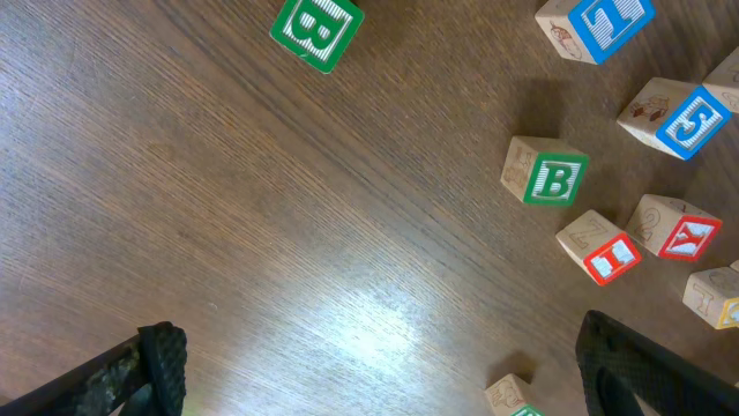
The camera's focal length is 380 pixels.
How much do the fingers need to go left or right to get in line with the green-edged cube @ (545, 166)? 9.3 cm to the right
In the wrist camera, up or down from the end effector centerline, how far is the green-edged cube @ (545, 166)? 0.5 cm up
If the gripper moves 9 cm in the direction it points, is it still short of the green-edged cube @ (545, 166), or not? Yes
